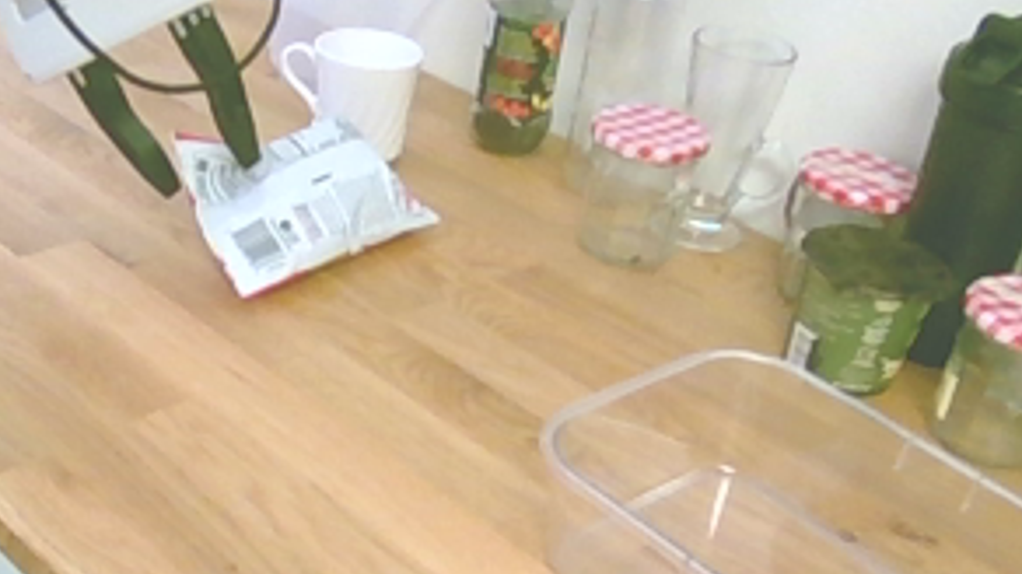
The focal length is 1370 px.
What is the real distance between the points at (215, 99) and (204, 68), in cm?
2.0
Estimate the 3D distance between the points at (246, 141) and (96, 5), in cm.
12.0
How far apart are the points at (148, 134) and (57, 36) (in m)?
0.083
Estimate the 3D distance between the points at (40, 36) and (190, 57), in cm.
12.3
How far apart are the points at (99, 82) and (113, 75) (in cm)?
1.3
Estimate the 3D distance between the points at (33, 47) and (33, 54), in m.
0.005
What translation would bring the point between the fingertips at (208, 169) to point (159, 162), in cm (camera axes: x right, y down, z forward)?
-3.5, -1.0, 2.3
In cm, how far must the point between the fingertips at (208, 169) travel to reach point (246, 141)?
4.9
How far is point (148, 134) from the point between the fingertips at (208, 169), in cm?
5.3
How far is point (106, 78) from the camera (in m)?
0.886
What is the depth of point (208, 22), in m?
0.815
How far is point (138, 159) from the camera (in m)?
0.906
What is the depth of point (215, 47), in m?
0.823
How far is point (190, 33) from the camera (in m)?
0.807
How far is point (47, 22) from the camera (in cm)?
86.5
